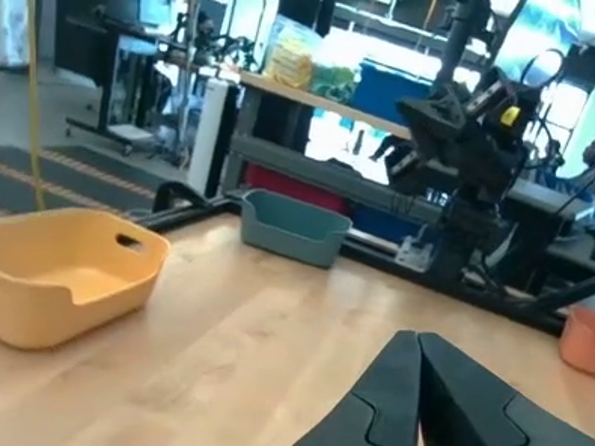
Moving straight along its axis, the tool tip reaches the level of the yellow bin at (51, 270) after 0.305 m.
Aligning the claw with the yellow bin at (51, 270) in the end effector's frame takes 0.290 m to the left and 0.086 m down.
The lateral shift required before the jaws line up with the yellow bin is 0.290 m to the left.
